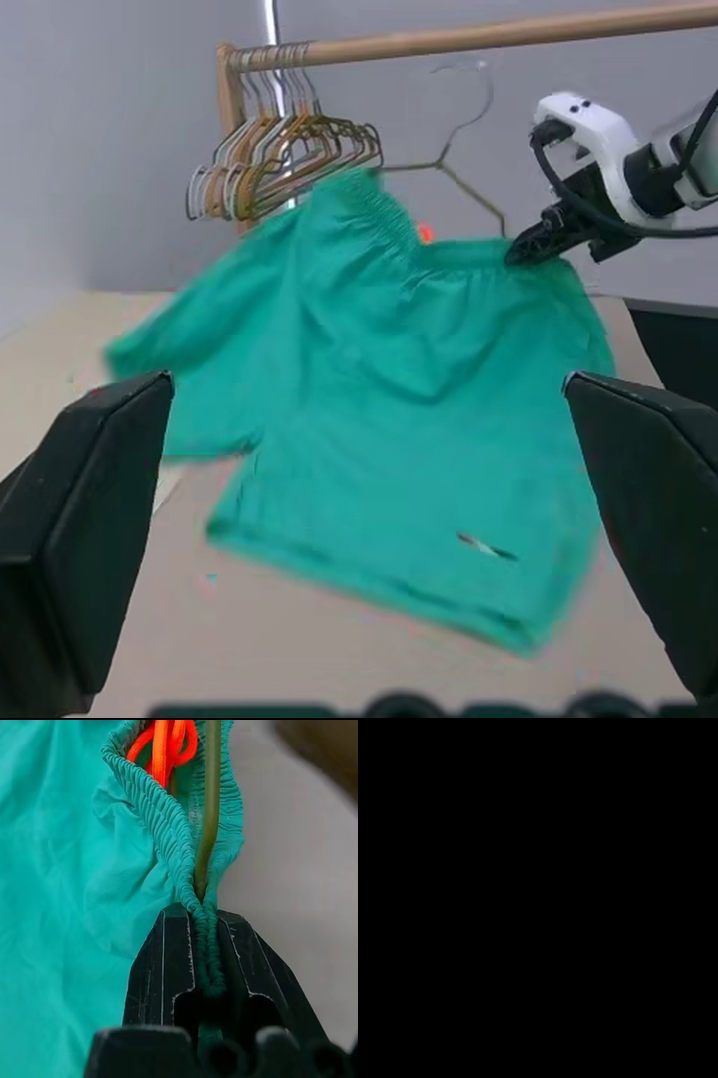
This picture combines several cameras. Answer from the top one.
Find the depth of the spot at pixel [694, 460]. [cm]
7 centimeters
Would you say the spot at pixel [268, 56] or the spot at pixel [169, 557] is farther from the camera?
the spot at pixel [268, 56]
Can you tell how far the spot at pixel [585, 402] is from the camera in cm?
10 centimeters
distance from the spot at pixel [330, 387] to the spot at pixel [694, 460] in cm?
42 centimeters
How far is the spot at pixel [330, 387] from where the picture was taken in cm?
48 centimeters
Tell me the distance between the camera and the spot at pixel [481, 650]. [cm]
29 centimeters
